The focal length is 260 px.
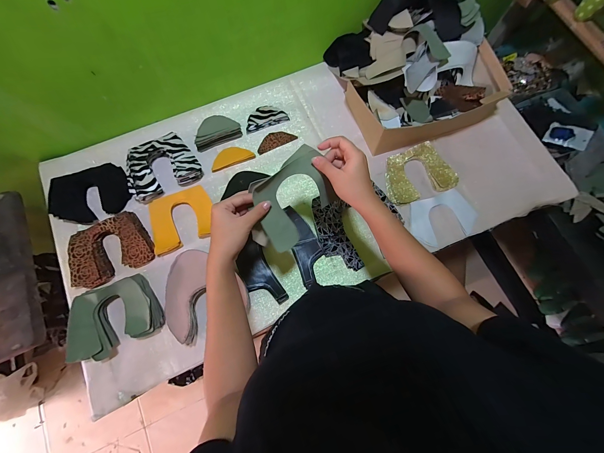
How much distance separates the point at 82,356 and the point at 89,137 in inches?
19.69

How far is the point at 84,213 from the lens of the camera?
619mm

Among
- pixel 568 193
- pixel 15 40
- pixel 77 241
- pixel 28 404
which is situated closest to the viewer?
pixel 15 40

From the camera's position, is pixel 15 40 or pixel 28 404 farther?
pixel 28 404

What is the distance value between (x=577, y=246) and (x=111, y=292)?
1.190 m

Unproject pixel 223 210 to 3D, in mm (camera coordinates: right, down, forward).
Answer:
(-113, -22, 371)

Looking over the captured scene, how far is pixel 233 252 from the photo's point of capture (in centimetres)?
36.7

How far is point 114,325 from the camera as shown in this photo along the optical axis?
55.3 centimetres

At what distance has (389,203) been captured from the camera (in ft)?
1.997

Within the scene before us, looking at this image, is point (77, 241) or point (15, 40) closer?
point (15, 40)

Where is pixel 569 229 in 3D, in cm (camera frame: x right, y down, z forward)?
(76.9, 0.9, 73.9)

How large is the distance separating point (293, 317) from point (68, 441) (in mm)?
1525

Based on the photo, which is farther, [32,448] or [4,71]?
[32,448]

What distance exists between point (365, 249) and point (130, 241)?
541 millimetres

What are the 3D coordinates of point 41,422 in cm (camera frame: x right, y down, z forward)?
(-117.2, 88.1, 115.6)

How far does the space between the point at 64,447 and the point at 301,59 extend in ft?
6.087

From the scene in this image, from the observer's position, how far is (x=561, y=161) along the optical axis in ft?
2.493

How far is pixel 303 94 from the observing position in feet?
2.363

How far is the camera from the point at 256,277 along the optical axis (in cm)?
55.8

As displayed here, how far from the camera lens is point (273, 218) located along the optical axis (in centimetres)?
40.8

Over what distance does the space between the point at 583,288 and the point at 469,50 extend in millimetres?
742

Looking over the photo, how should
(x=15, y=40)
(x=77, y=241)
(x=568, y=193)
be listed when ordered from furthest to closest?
(x=568, y=193) > (x=77, y=241) > (x=15, y=40)

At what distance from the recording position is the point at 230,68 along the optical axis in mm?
637
